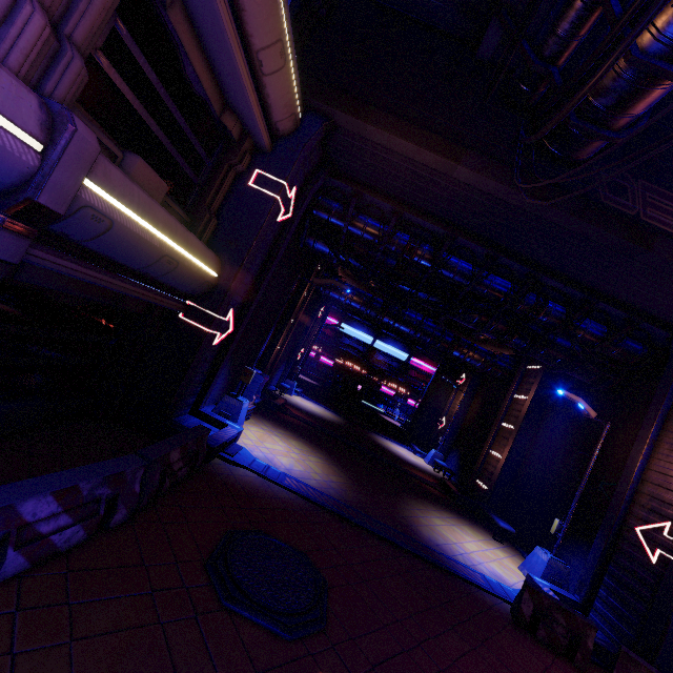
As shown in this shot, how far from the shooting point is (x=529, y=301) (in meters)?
12.0

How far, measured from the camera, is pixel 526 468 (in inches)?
630

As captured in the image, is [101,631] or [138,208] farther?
[138,208]

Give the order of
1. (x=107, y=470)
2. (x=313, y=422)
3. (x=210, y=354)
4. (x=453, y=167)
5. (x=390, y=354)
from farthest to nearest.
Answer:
(x=390, y=354) > (x=313, y=422) > (x=210, y=354) > (x=453, y=167) > (x=107, y=470)

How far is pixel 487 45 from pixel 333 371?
5239cm

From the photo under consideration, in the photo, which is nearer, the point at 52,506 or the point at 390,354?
the point at 52,506

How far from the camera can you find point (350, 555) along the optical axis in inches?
285

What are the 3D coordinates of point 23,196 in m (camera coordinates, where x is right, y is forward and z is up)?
(-3.20, 3.44, 1.44)

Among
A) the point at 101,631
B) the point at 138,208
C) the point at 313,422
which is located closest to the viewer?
the point at 101,631

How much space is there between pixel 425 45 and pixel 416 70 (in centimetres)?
81

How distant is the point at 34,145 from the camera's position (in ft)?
11.2

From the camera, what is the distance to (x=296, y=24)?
8.50 metres

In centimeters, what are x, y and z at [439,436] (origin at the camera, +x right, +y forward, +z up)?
(811, 2662, -795)

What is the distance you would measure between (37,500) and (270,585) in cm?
336

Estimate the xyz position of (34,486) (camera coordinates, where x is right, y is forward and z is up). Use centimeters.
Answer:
(-336, 374, -167)

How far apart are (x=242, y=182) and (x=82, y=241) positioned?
195 inches

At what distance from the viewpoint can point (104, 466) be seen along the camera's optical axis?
4.68 meters

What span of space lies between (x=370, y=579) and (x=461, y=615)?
216 cm

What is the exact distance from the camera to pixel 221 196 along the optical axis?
27.6 feet

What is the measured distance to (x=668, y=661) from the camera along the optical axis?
7.64 metres

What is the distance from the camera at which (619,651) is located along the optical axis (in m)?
6.96

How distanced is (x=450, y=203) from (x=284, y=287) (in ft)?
25.4

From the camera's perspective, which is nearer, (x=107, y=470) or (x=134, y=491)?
(x=107, y=470)
